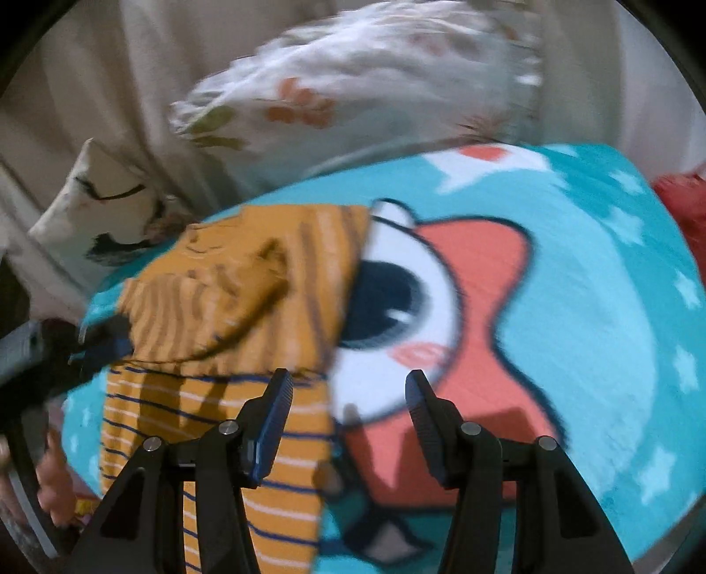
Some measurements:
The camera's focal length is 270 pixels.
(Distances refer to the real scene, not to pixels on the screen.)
Measured point to point, the spot at x=443, y=245 and the spot at x=167, y=171 are 0.452 m apart.
The distance from the camera to the spot at x=185, y=200 is 0.418 m.
The spot at x=380, y=257 lies at roughly 0.245 m from the camera.
Seen from the camera, the spot at x=426, y=293 lies at a depth of 0.212 m.
